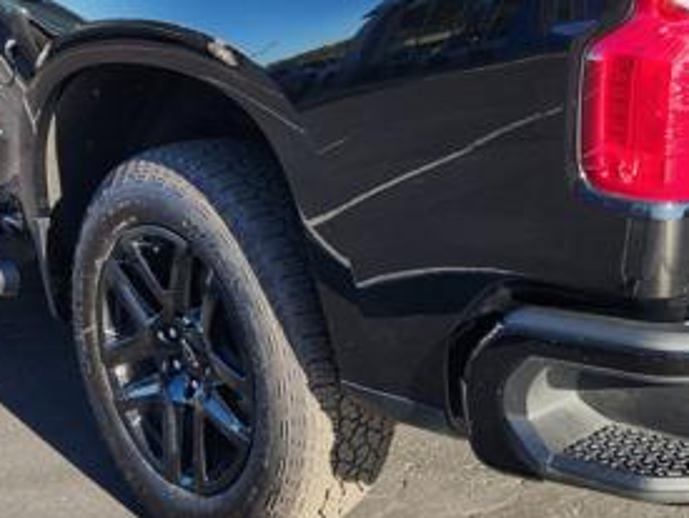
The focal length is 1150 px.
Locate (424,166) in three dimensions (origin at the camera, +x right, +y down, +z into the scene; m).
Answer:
(0.14, -0.16, 1.93)

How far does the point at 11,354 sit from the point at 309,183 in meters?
2.12

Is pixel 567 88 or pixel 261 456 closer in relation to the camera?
pixel 567 88

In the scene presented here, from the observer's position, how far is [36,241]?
3014 millimetres

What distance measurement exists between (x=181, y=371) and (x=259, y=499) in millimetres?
371

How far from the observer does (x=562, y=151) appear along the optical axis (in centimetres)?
175

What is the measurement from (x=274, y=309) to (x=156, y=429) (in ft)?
2.21

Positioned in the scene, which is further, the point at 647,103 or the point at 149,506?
the point at 149,506

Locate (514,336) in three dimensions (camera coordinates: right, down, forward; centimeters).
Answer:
(27, 12, 185)

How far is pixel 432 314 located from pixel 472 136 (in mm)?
337

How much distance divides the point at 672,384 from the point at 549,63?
20.6 inches

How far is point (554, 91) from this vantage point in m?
1.73

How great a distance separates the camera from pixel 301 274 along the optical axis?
7.53 feet

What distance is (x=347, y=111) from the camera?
200cm

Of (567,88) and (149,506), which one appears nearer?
(567,88)

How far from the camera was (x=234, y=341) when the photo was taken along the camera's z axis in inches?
95.9

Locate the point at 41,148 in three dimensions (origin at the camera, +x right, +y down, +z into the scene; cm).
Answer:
(-75, -27, 283)

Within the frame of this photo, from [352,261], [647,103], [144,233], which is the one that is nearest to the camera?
[647,103]

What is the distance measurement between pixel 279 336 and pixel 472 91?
0.71m

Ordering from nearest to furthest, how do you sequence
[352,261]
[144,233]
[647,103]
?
[647,103] < [352,261] < [144,233]

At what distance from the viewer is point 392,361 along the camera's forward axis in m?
2.10

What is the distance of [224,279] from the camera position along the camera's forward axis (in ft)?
7.74

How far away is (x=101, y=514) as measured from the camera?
9.57ft
